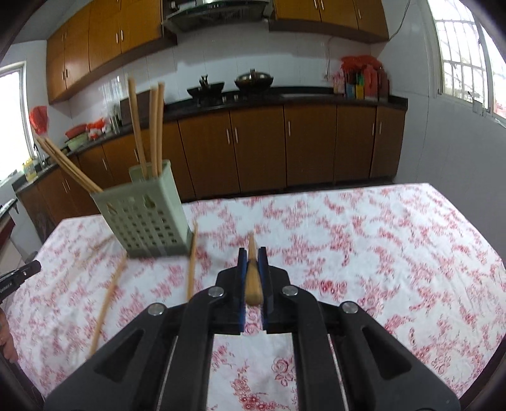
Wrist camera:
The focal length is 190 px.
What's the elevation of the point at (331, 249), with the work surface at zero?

0mm

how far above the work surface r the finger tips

122mm

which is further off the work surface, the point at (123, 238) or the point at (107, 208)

the point at (107, 208)

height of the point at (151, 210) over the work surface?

95mm

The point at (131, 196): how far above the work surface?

123mm

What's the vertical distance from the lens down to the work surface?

224mm

